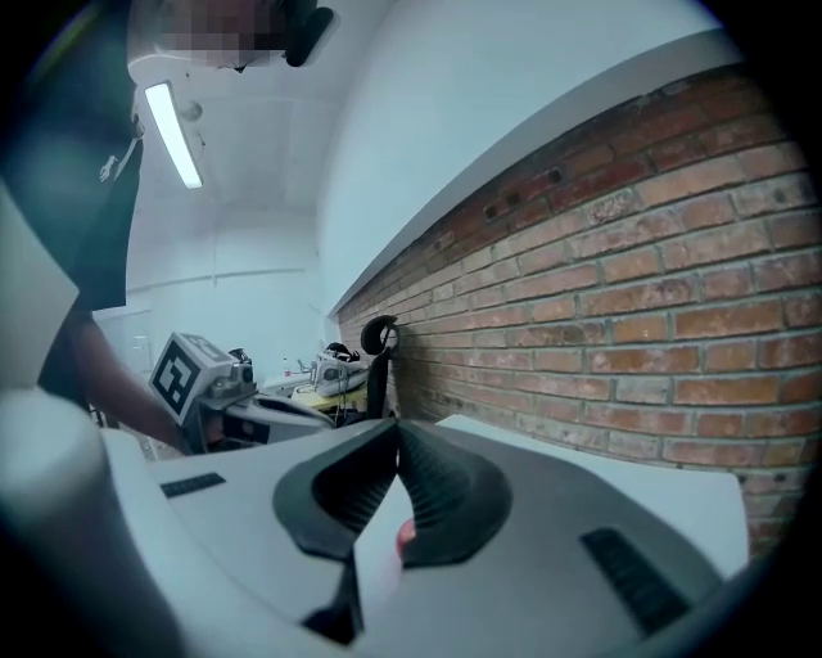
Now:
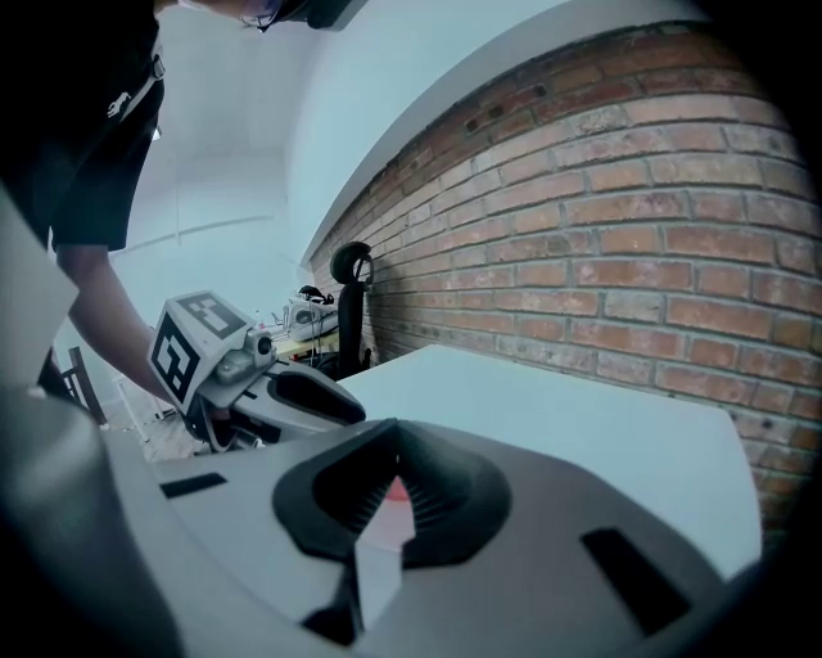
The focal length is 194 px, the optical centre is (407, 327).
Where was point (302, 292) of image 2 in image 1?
[330, 349]
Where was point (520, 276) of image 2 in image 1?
[538, 361]
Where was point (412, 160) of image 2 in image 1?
[436, 240]
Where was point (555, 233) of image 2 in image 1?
[570, 323]
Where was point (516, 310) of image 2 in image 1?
[535, 391]
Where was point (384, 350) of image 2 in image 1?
[408, 411]
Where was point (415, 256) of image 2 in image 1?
[439, 330]
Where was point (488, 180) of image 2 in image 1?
[507, 268]
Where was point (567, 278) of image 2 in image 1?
[581, 365]
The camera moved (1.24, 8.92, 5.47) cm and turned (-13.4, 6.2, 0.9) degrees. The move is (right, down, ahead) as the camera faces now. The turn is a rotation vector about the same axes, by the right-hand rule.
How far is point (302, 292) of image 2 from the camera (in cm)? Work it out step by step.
Same point in image 1: (330, 349)
Lens distortion: too large to triangulate
Estimated depth ≈ 113.6 cm
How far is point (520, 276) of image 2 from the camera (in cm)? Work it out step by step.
Same point in image 1: (538, 361)
Lens distortion: too large to triangulate
Estimated depth ≈ 38.8 cm
